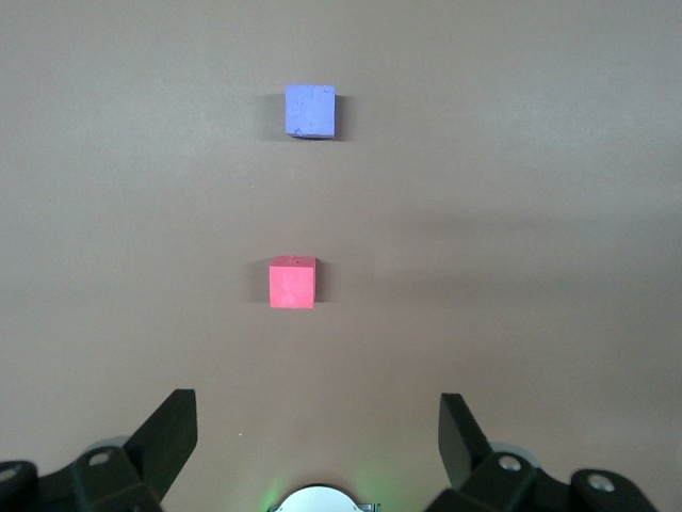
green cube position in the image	No green cube visible
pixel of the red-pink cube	(292, 283)
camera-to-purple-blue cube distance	51.4 centimeters
